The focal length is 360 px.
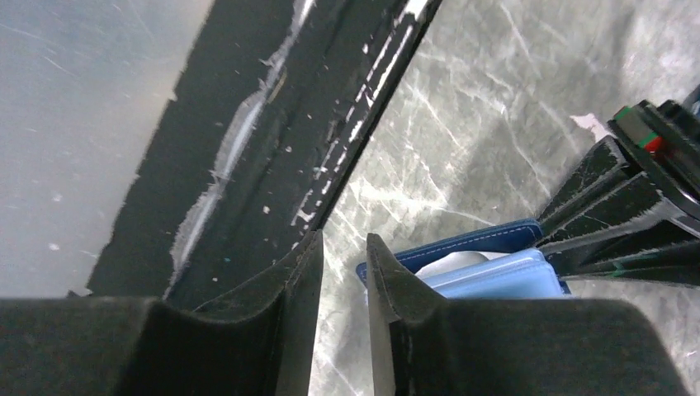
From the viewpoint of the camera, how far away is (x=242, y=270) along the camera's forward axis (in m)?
0.234

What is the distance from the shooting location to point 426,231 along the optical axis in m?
0.228

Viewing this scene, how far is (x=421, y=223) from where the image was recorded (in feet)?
0.746

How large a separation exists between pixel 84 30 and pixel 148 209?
120mm

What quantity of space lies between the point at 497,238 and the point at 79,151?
0.857 ft

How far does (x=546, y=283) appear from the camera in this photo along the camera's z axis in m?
0.149

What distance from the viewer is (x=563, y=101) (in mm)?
217

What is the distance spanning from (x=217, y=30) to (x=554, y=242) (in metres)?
0.223

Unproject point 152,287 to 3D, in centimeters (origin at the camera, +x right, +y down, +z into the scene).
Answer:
(-13.5, 6.0, 23.5)

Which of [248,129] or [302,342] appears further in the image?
[248,129]

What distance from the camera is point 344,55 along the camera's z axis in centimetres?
22.1

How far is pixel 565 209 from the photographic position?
164 millimetres

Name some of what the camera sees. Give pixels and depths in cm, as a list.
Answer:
- pale credit card (453, 264): 17.6 cm
- card holder (474, 241): 18.3 cm

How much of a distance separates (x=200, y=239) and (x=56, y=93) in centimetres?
13.2

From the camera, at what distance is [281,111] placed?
22.6 centimetres

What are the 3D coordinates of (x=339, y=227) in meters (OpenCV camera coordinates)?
(-0.011, 0.020, 0.230)

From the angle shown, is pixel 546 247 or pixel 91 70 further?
pixel 91 70
